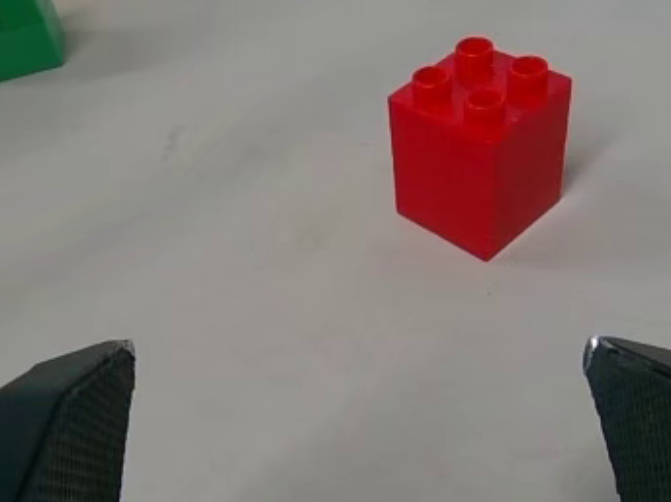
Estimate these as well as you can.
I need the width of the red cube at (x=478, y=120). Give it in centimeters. 4.1cm
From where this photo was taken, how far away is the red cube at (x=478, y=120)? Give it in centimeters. 16.8cm
